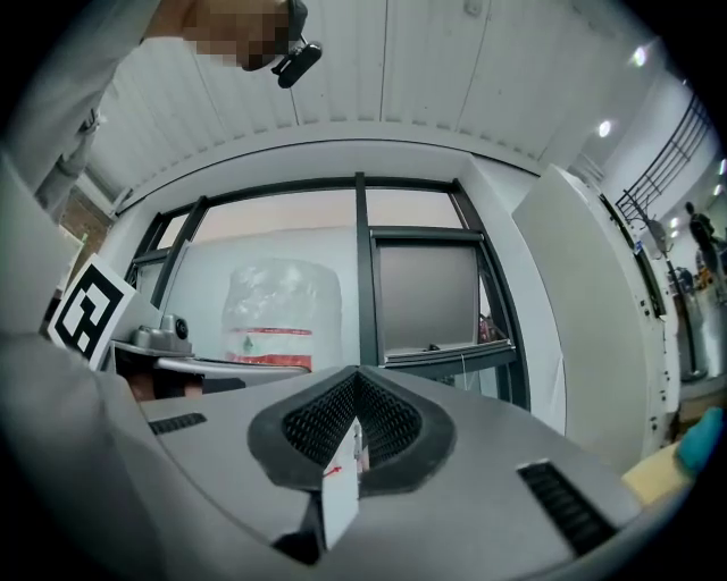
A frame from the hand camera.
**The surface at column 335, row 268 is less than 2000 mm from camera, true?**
Yes

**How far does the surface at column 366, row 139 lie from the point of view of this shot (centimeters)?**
~116.0 cm

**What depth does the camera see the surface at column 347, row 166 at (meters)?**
~1.307 m

